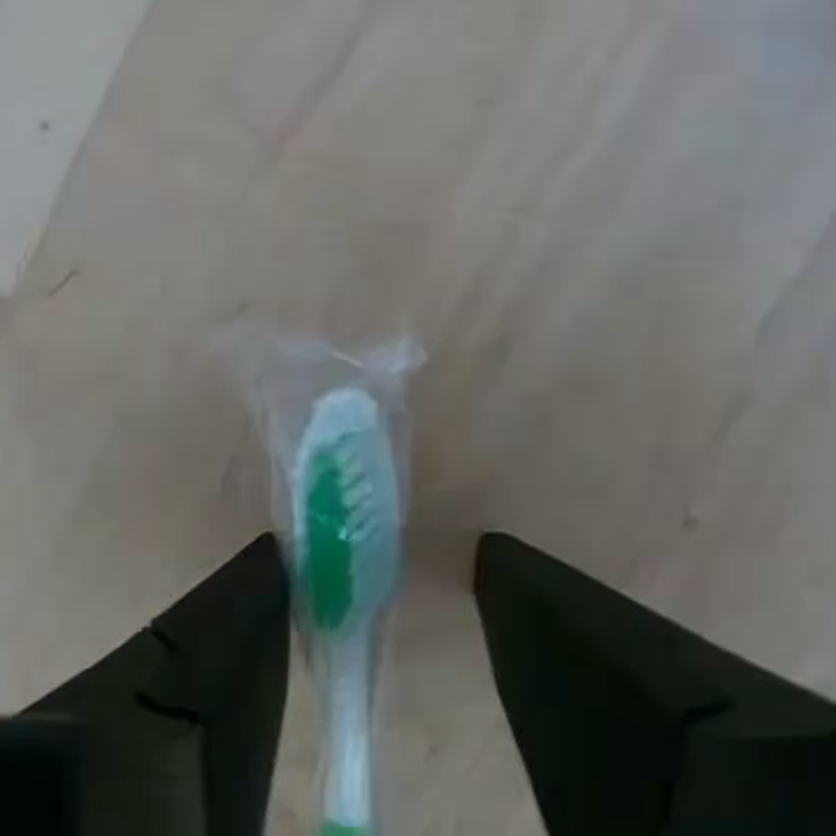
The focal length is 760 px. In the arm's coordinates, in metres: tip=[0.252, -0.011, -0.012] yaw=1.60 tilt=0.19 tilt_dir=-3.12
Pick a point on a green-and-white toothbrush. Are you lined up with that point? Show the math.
Green-and-white toothbrush: pixel (333, 523)
Spot straight below the gripper: (384, 556)
Offset right in the picture ≈ -0.008 m
Offset up in the picture ≈ 0.008 m
Picture right, in the arm's axes = (cos(yaw), sin(yaw)) = (cos(1.60), sin(1.60)) = (-0.029, 1.000)
Picture up, in the arm's axes = (-sin(yaw), cos(yaw)) = (-1.000, -0.029)
Move = offset right × picture right + offset up × picture up = -0.008 × (-0.029, 1.000) + 0.008 × (-1.000, -0.029) = (-0.008, -0.008) m
Goal = tip + move = (0.252, -0.011) + (-0.008, -0.008) = (0.244, -0.019) m
Distance to move = √((-0.008)² + (-0.008)²) = 0.011 m
Lined up (within 0.02 m)? 0.011 < 0.02, so yes
